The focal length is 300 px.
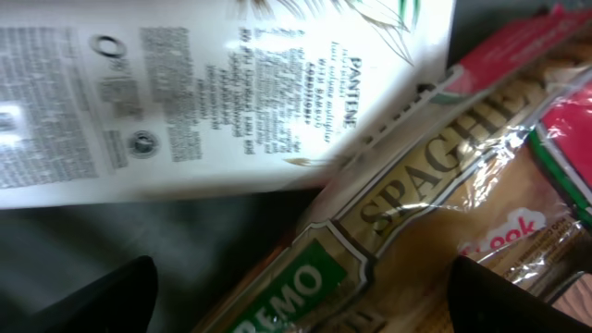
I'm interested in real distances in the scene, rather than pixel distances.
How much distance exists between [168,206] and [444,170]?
99 mm

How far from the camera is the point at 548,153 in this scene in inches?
3.26

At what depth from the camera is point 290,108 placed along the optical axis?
9.2cm

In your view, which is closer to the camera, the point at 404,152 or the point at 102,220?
the point at 404,152

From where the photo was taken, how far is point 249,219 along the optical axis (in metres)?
0.123

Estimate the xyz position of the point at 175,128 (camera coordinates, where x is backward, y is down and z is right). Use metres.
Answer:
(-0.086, -0.011, -0.035)

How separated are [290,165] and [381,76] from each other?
0.133 feet

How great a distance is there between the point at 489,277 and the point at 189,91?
93 millimetres

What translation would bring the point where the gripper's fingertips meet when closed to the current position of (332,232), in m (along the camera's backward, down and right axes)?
(0.011, -0.015, 0.011)

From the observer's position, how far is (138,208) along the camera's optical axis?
11.7cm

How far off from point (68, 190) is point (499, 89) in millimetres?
127

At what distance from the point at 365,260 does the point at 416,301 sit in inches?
0.80

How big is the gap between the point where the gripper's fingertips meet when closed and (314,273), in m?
0.013

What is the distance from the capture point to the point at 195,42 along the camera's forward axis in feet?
0.262

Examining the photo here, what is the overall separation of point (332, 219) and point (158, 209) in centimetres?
7.2

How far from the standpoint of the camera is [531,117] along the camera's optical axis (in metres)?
0.082

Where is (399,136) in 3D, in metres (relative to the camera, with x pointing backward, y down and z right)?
(-0.091, -0.009, 0.031)

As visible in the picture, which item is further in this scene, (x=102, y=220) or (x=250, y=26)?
(x=102, y=220)

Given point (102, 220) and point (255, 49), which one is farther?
point (102, 220)

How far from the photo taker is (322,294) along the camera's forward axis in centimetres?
8.4

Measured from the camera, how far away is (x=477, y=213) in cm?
8.4

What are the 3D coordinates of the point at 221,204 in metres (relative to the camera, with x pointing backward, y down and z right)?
(-0.120, 0.015, -0.031)

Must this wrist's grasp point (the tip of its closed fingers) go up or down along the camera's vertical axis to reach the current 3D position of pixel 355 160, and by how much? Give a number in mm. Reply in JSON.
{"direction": "up", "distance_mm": 36}

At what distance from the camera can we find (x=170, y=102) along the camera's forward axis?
83 millimetres

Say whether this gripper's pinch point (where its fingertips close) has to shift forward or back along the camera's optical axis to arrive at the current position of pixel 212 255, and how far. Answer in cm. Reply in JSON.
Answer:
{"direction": "forward", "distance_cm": 2.9}
